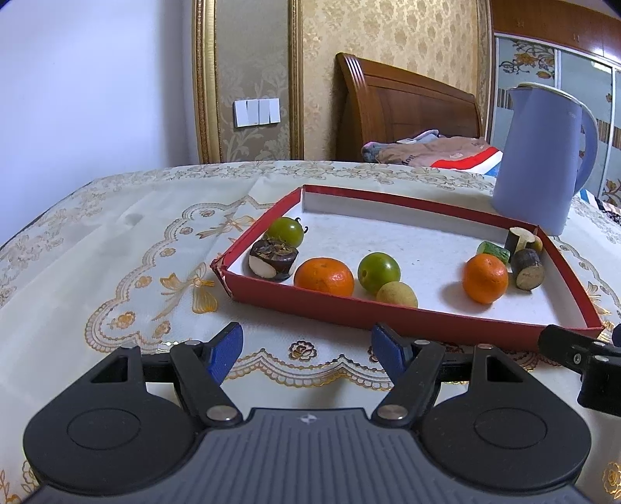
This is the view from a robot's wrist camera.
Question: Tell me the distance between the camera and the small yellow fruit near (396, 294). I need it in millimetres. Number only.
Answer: 194

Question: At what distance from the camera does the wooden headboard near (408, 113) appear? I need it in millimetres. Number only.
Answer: 1320

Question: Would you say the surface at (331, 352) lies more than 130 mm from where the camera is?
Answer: Yes.

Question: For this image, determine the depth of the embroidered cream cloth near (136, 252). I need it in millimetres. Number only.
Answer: 288

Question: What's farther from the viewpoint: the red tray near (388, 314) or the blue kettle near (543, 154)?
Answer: blue kettle

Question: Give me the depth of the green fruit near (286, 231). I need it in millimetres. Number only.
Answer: 270

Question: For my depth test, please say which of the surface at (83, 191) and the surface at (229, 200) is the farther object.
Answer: surface at (83, 191)

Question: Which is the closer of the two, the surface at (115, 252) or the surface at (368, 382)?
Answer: surface at (368, 382)

